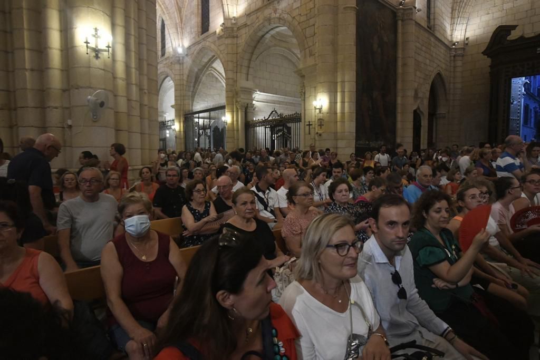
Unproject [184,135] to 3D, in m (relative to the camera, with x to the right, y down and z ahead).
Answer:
(-5.57, -2.90, 20.17)

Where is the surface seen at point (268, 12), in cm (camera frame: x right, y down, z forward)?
(-6, -762, 1407)

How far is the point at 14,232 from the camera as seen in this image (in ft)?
6.38

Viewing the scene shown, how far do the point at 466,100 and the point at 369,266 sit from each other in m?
20.0

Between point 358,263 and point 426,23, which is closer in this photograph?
point 358,263

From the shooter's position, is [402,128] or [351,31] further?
[402,128]

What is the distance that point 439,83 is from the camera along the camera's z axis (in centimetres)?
1805

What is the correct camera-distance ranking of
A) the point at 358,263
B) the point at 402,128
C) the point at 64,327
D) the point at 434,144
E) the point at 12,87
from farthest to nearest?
the point at 434,144, the point at 402,128, the point at 12,87, the point at 358,263, the point at 64,327

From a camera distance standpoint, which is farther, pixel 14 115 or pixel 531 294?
pixel 14 115

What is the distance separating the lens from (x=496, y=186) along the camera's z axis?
3809mm

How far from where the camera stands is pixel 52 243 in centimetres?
344

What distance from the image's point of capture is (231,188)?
4289 mm

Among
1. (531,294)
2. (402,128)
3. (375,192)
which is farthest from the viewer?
(402,128)

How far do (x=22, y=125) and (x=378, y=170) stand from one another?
7.26m

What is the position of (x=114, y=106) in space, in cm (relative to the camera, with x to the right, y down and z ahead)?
(-334, -158, 663)

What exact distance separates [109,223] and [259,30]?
44.6ft

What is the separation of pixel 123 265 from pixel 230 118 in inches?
577

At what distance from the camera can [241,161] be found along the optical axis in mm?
11258

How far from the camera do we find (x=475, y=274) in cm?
288

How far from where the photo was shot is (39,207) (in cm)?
350

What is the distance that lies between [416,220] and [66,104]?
666cm

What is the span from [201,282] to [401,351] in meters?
1.63

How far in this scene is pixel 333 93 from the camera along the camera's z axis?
12.0 meters
